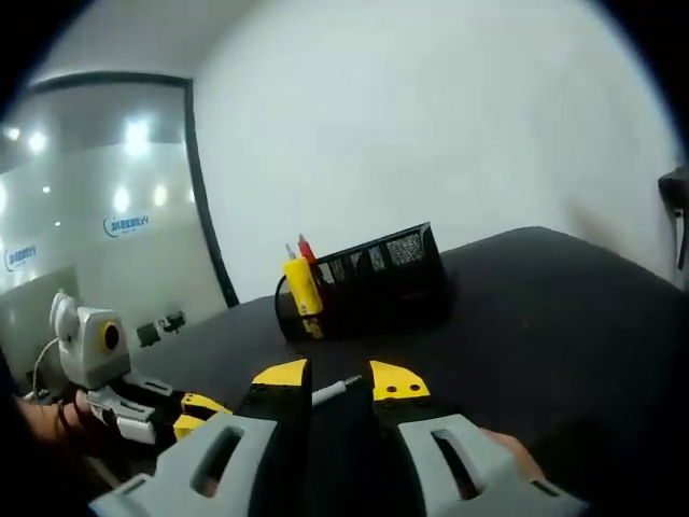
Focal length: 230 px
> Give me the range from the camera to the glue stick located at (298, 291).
11.8 inches
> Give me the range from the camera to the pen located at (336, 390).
6.1 inches
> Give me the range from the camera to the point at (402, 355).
7.3 inches
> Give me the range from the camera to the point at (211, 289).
39.6 inches
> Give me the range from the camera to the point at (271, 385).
3.2 inches
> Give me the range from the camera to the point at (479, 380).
4.4 inches
